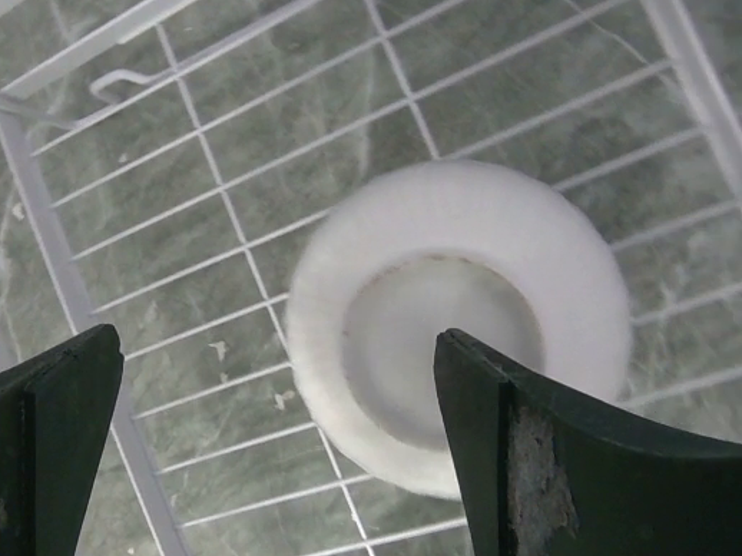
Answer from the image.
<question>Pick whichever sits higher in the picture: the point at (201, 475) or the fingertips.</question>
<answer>The fingertips are higher in the picture.</answer>
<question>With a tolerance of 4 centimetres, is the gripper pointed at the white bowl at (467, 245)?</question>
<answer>no</answer>
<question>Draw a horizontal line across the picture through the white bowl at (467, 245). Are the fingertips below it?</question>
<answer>Yes.</answer>
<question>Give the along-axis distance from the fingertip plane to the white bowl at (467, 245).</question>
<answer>3.5 centimetres in the pointing direction.</answer>
